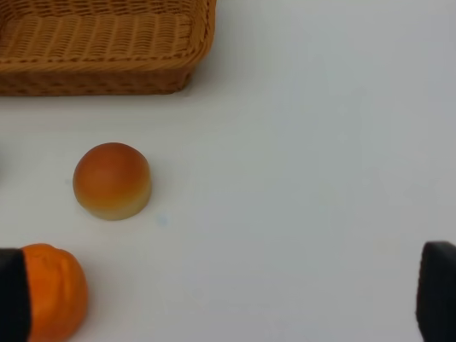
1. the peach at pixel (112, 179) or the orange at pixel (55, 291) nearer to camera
The orange.
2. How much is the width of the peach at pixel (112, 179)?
About 65 mm.
